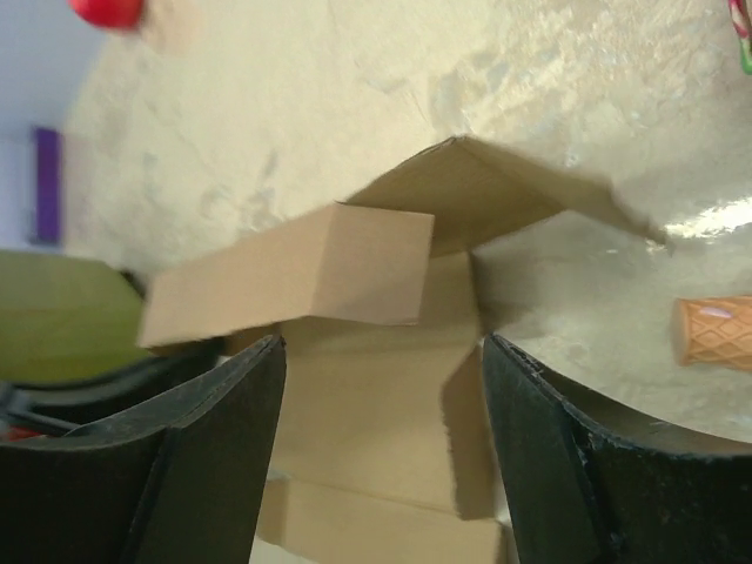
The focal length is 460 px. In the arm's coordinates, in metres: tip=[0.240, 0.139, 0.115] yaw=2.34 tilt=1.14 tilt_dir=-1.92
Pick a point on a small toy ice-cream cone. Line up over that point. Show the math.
Small toy ice-cream cone: at (711, 328)
Spot straight below the gripper: (528, 337)
Offset right in the picture ~ 0.080 m
Offset up in the picture ~ 0.005 m
Picture right, in the arm's axes = (cos(yaw), sin(yaw)) = (cos(2.34), sin(2.34)) = (-0.696, 0.718)
Picture up, in the arm's axes = (-sin(yaw), cos(yaw)) = (-0.718, -0.696)
Move = offset right * picture right + offset up * picture up = 0.080 * (-0.696, 0.718) + 0.005 * (-0.718, -0.696) = (-0.059, 0.054) m
Target = tip + move = (0.240, 0.139) + (-0.059, 0.054) = (0.181, 0.193) m
Length of the move = sqrt((-0.059)**2 + 0.054**2) = 0.080 m
Lined up to begin with (within 0.02 m)? 0.080 >= 0.02, so no
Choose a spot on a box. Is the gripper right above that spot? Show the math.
Box: at (361, 281)
Spot straight below the gripper: (528, 337)
Offset right in the picture ~ -0.016 m
Offset up in the picture ~ 0.021 m
Picture right, in the arm's axes = (cos(yaw), sin(yaw)) = (cos(2.34), sin(2.34)) = (-0.696, 0.718)
Picture up, in the arm's axes = (-sin(yaw), cos(yaw)) = (-0.718, -0.696)
Move = offset right * picture right + offset up * picture up = -0.016 * (-0.696, 0.718) + 0.021 * (-0.718, -0.696) = (-0.004, -0.026) m
Target = tip + move = (0.240, 0.139) + (-0.004, -0.026) = (0.236, 0.113) m
Length of the move = sqrt((-0.004)**2 + (-0.026)**2) = 0.026 m
Lined up (within 0.02 m)? 0.026 >= 0.02, so no
